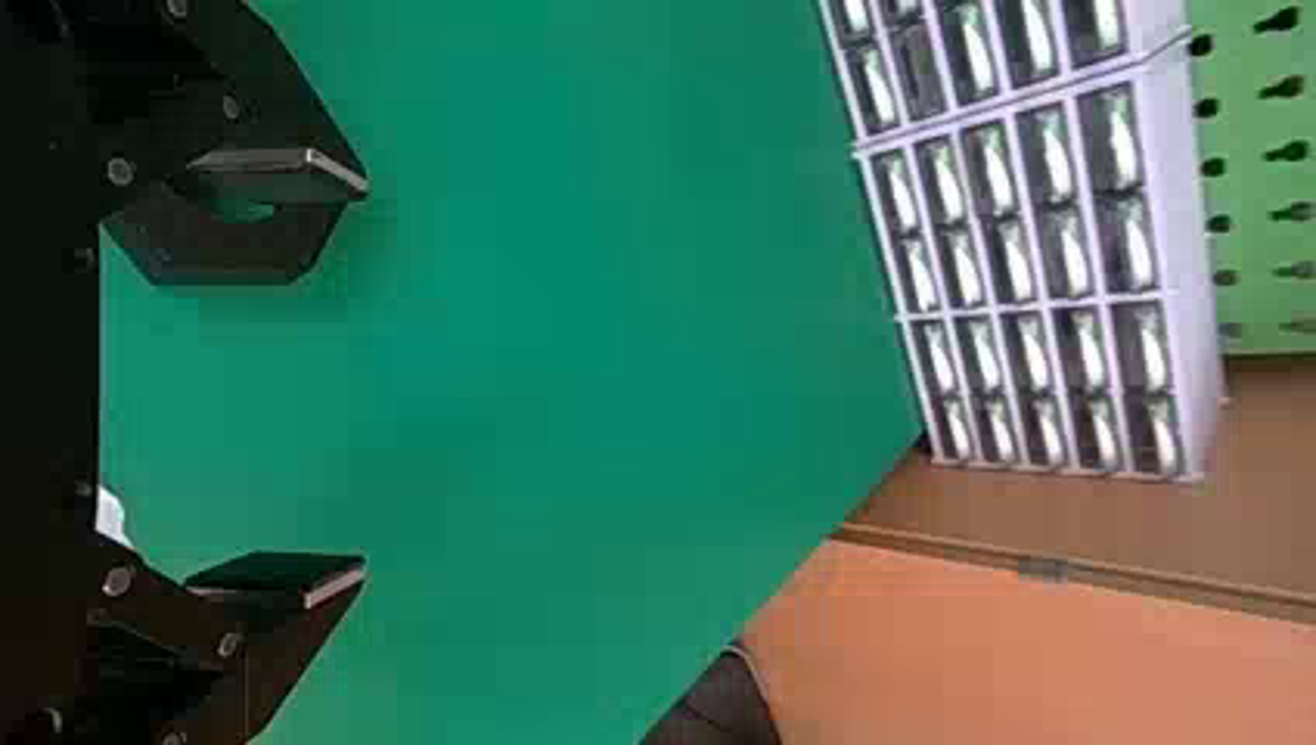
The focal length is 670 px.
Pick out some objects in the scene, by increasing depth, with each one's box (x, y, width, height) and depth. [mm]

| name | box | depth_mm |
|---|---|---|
| green pegboard | [106, 0, 813, 745] | 421 |
| white plastic drawer organizer | [822, 0, 401, 481] | 513 |
| green pegboard | [1192, 0, 124, 354] | 514 |

